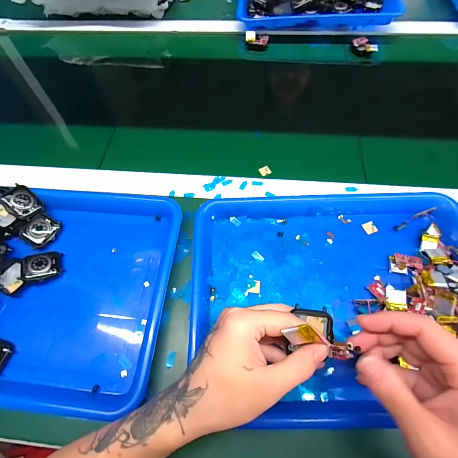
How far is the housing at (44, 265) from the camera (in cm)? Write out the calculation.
Endpoints: (21, 270), (62, 264)
True size: about 5.3 cm
Size in pixels = sqrt((62 - 21)^2 + (270 - 264)^2) = 41 px
Focal length: about 280 px
Distance from the camera = focal length * true size / size in pixels = 280 * 5.3 / 41 = 36.2 cm
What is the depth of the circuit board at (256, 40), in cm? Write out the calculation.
Endpoints: (244, 40), (269, 40)
True size: about 5.0 cm
Size in pixels = 269 - 244 = 25 px
Distance from the camera = focal length * true size / size in pixels = 280 * 5.0 / 25 = 56.0 cm
